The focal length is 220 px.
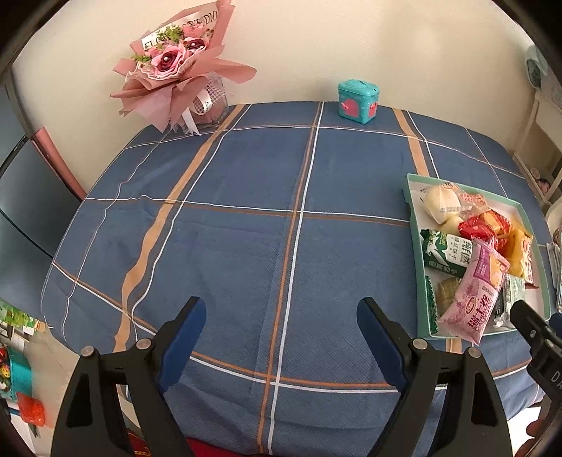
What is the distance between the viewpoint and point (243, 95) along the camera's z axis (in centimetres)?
51.0

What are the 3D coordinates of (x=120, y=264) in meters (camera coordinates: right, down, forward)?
(-0.267, 0.038, 0.289)

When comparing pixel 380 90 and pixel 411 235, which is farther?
pixel 380 90

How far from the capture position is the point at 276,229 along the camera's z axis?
286 millimetres

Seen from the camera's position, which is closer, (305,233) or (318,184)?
(305,233)

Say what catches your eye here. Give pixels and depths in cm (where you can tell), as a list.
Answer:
- tray (413, 204): 24.2 cm
- pink pack (474, 292)
- pink bouquet (176, 67)
- teal box (358, 102): 36.6 cm

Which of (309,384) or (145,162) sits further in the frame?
(145,162)

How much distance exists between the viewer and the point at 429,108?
0.402 metres

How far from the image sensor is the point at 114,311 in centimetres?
24.5

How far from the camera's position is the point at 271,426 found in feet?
0.516

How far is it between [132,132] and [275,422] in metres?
0.964

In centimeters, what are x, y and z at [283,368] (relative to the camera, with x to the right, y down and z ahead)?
(0.4, 12.9, 19.2)

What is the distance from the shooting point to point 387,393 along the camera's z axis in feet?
0.517

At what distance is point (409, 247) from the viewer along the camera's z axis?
9.61 inches

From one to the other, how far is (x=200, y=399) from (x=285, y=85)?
66.7 centimetres

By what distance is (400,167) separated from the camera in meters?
0.320

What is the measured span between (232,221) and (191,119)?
0.283 meters

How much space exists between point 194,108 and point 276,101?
254mm
